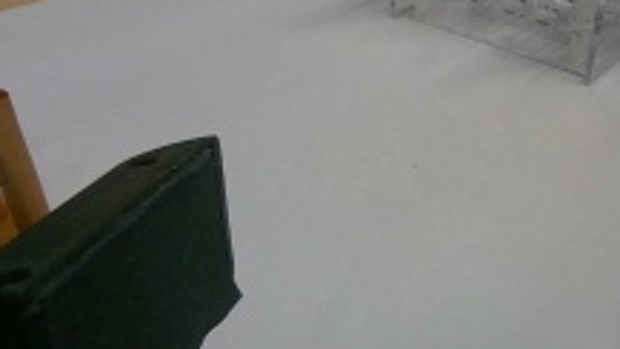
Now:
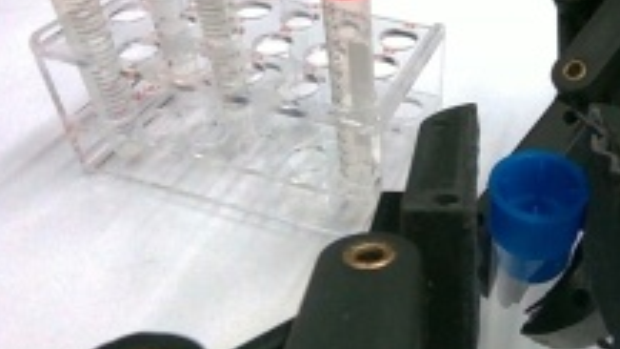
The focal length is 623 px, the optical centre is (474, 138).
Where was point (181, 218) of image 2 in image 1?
[451, 45]
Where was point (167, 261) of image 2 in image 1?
[442, 61]
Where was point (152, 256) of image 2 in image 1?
[434, 57]
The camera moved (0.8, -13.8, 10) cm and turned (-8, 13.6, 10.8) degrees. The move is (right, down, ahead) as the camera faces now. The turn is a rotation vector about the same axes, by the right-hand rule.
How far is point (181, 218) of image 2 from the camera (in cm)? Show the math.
In image 1: (451, 45)
Lens distortion: small
Without the rotation = (451, 45) rotated by (8, -13.6, -10.8) degrees = (269, -31)
Disparity in y = -31 - 218 = -249 px
Pixels from centre = -31 - 138 = -169 px
Depth = (focal length × move down - pixels from centre × move ahead) / disparity = (623 × (-13.8) - (-169) × 10) / (-249) = (-8597.4 - (-1690)) / (-249) = -6907.4 / (-249) = 27.7 cm
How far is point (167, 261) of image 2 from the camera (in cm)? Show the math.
In image 1: (442, 61)
Lens distortion: small
Without the rotation = (442, 61) rotated by (8, -13.6, -10.8) degrees = (263, -12)
Disparity in y = -12 - 261 = -273 px
Pixels from centre = -12 - 138 = -150 px
Depth = (focal length × move down - pixels from centre × move ahead) / disparity = (623 × (-13.8) - (-150) × 10) / (-273) = (-8597.4 - (-1500)) / (-273) = -7097.4 / (-273) = 26.0 cm
